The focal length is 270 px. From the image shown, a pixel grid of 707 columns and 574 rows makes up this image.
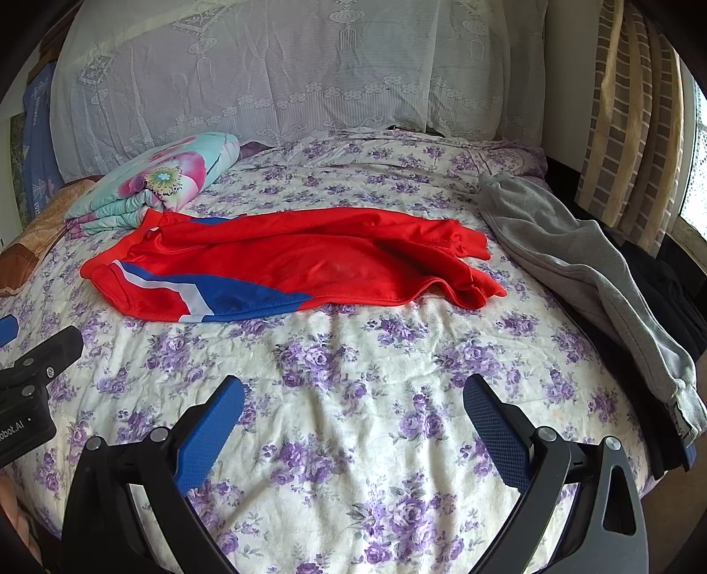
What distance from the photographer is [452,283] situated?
320mm

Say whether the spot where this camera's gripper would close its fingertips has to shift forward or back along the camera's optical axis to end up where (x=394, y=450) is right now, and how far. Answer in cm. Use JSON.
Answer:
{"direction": "forward", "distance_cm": 5.5}

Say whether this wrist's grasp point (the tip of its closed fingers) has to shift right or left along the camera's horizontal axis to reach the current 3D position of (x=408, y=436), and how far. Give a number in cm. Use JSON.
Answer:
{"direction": "right", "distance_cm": 4.1}

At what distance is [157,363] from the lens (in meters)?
0.226

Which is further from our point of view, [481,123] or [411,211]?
[481,123]

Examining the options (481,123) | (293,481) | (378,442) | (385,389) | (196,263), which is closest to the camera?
(293,481)

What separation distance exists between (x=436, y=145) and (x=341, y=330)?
66.1cm

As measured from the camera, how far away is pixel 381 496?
0.510 ft

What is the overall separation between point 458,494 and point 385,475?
0.192 feet

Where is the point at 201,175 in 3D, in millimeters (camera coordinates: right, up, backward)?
(-368, 301, -527)

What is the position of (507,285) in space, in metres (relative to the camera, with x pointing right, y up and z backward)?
(0.222, 0.023, -0.353)

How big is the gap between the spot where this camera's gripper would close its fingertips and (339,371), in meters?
0.113

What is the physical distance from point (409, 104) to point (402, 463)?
32.29 inches

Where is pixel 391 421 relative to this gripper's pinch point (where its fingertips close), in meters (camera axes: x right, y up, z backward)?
(0.028, -0.061, -0.074)

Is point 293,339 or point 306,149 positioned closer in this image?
point 293,339

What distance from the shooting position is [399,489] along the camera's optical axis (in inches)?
6.34

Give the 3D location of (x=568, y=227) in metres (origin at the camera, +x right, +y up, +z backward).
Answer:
(0.412, 0.143, -0.392)

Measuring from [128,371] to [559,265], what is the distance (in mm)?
581

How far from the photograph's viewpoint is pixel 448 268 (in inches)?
12.67

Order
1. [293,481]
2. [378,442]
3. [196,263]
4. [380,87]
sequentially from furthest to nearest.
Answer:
[380,87] > [196,263] > [378,442] > [293,481]

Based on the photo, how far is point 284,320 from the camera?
0.285 metres

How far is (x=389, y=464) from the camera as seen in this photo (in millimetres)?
175

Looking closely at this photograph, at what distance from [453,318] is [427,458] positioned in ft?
0.557

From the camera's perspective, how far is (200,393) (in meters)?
0.208

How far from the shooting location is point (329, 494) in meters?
0.153

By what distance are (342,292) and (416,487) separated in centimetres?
21.6

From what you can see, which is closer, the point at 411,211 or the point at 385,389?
the point at 385,389
